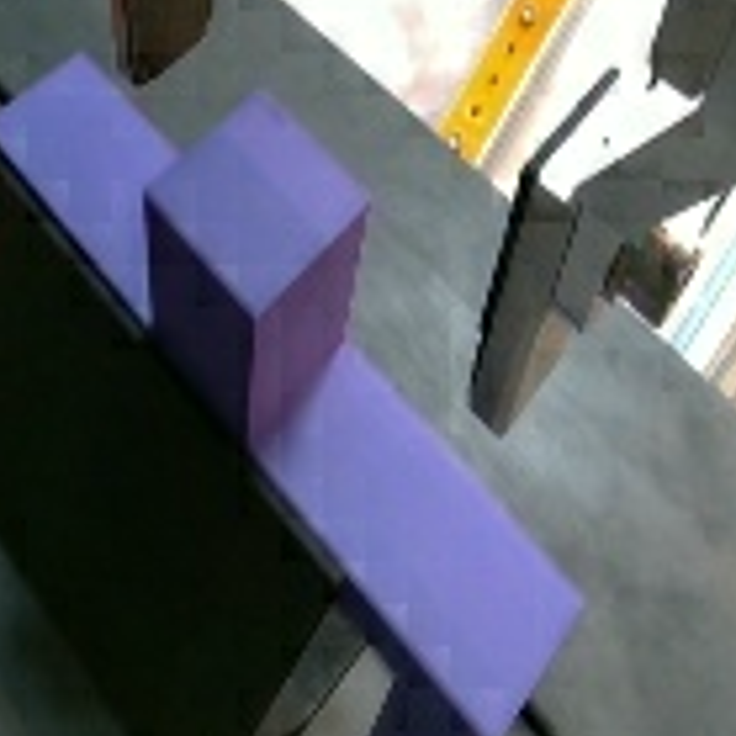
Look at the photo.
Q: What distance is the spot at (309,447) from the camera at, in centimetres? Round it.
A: From the viewpoint of this photo, the spot at (309,447) is 17 cm away.
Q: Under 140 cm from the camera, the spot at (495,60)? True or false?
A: true
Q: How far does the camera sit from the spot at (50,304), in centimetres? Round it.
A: The spot at (50,304) sits 18 cm from the camera.
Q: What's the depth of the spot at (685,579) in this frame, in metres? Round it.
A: Along the camera's viewing axis, the spot at (685,579) is 0.42 m out.
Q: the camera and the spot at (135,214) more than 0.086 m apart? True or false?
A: true
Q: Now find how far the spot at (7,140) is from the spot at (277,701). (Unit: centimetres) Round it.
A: Measured point to point, the spot at (277,701) and the spot at (7,140) are 12 cm apart.
